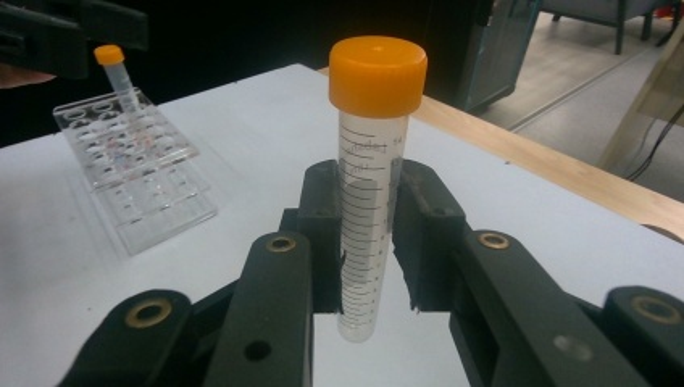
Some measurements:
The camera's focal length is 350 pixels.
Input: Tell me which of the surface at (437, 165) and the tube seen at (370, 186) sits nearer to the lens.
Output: The tube seen at (370, 186)
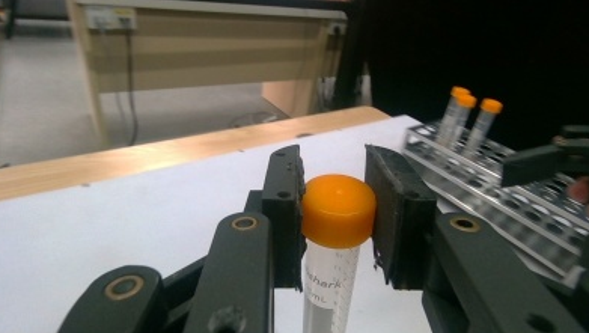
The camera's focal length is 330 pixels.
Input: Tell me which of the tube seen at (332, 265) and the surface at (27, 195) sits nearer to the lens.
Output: The tube seen at (332, 265)
